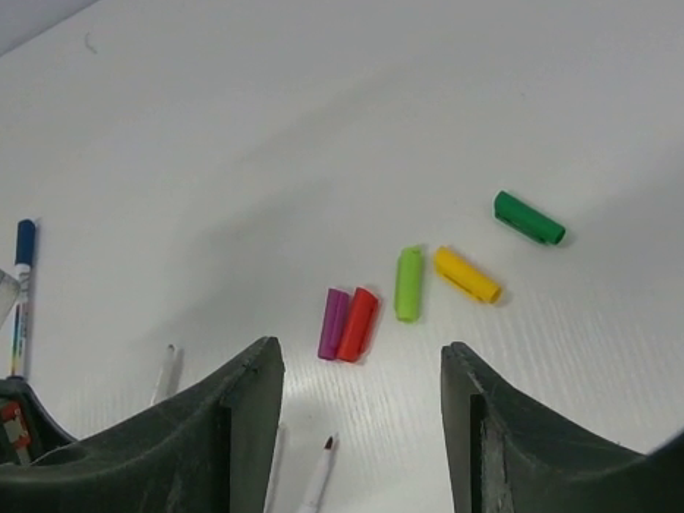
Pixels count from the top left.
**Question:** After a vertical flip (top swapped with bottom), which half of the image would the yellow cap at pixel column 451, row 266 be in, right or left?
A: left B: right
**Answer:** B

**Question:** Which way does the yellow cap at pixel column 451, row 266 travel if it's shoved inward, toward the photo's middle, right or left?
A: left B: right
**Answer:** A

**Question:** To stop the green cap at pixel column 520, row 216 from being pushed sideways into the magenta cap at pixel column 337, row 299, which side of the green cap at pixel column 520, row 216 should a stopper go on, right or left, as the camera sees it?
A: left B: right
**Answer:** A

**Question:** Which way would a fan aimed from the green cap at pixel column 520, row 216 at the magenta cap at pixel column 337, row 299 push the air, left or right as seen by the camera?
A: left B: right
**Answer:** A

